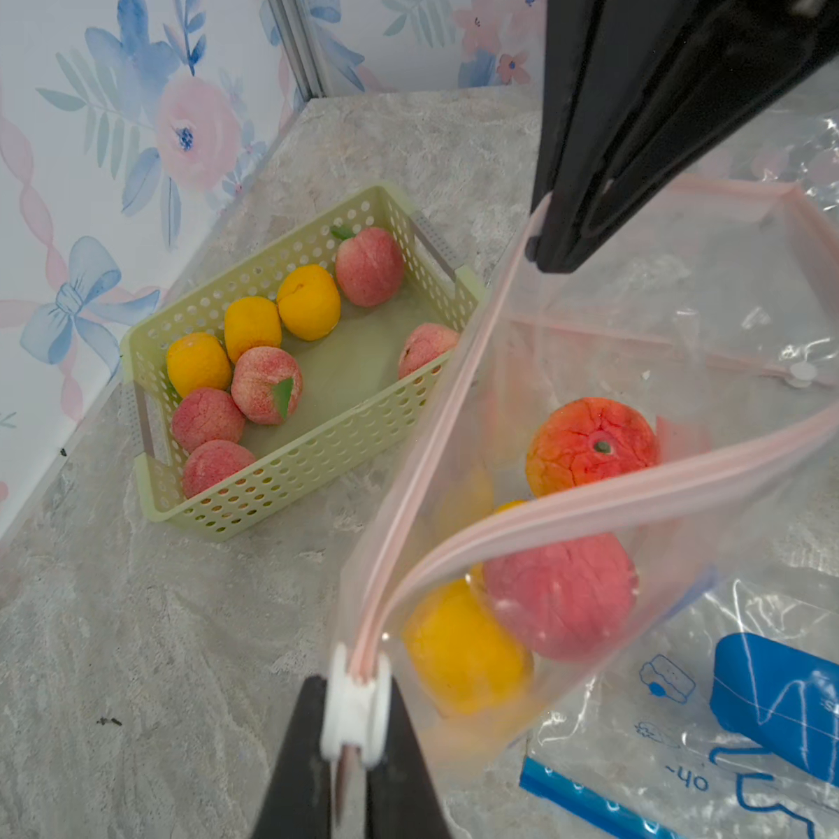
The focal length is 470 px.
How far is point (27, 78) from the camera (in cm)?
45.1
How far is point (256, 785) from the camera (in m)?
0.315
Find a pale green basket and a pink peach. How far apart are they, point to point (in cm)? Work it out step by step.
Pale green basket: at (347, 359), depth ≈ 46.1 cm
Pink peach: at (221, 459), depth ≈ 37.7 cm
Offset across the image ≈ 13.2 cm
Depth offset = 46.1 - 37.7 = 8.4 cm
Straight-line distance = sqrt(offset across the image^2 + depth offset^2) = sqrt(13.2^2 + 8.4^2) = 15.6 cm
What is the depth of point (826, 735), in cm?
20.2
